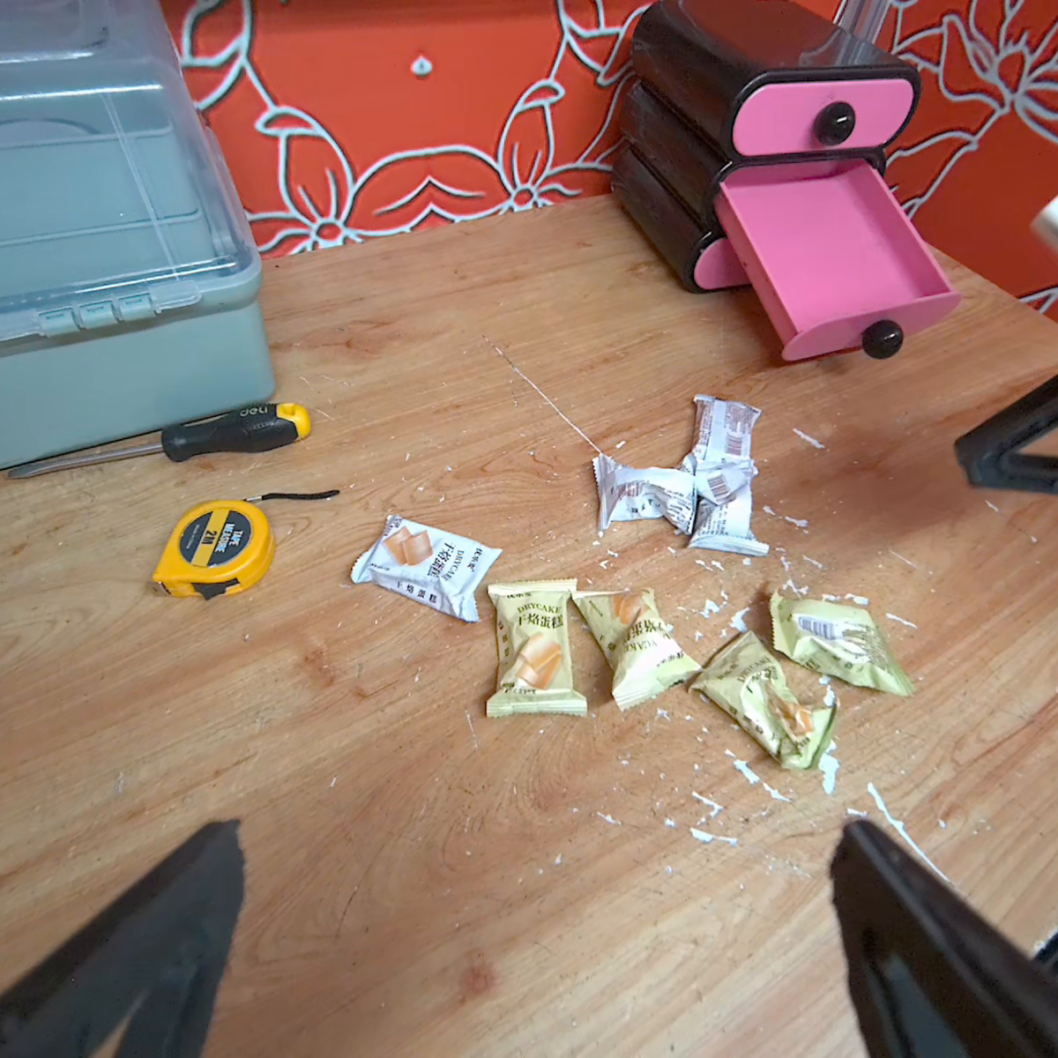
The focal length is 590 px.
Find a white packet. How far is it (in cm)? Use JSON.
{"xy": [424, 563], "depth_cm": 36.6}
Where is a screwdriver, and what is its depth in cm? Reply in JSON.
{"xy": [259, 428], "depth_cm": 41.8}
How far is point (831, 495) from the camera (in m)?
0.441
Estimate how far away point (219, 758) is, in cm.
30.4
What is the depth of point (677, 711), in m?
0.334
